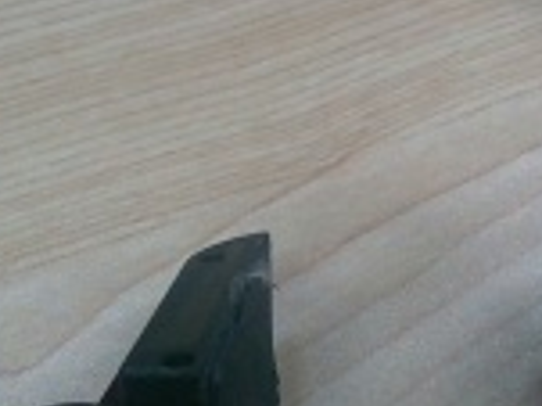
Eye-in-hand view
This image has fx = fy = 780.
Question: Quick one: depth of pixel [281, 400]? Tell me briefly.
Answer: About 10.6cm from the camera.

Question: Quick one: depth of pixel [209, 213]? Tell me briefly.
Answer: About 12.5cm from the camera.

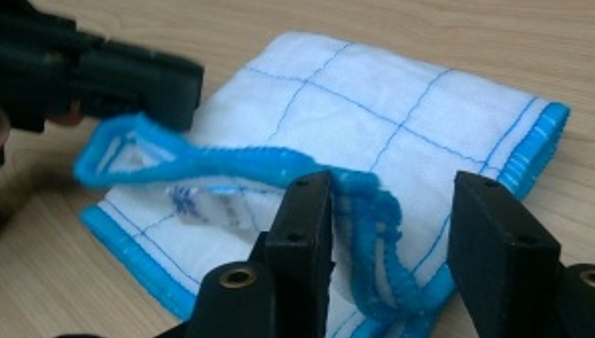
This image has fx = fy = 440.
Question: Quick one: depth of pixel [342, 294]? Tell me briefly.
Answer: About 13.3cm from the camera.

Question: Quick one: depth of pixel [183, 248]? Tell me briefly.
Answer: About 16.4cm from the camera.

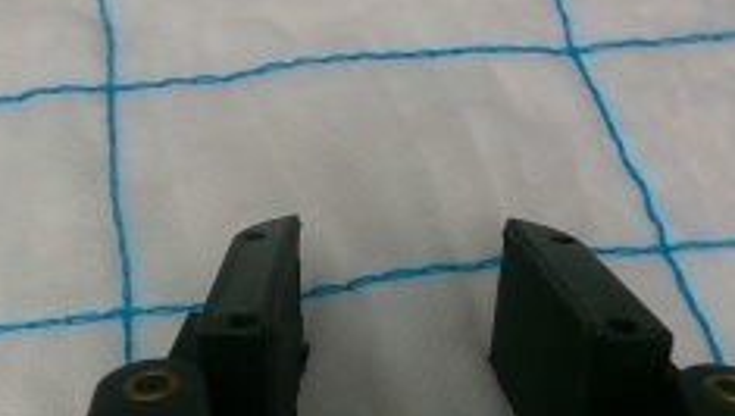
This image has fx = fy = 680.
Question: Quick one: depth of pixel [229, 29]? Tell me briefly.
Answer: About 18.2cm from the camera.

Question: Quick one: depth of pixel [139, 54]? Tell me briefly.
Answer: About 17.4cm from the camera.

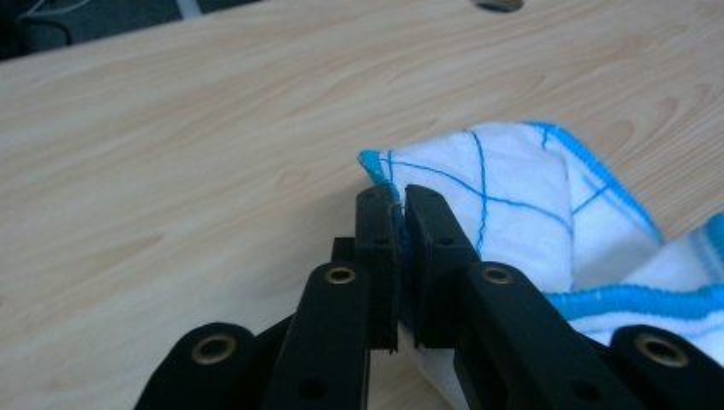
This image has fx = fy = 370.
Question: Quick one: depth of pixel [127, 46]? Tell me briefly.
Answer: About 28.1cm from the camera.

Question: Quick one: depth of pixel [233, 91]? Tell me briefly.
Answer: About 25.6cm from the camera.

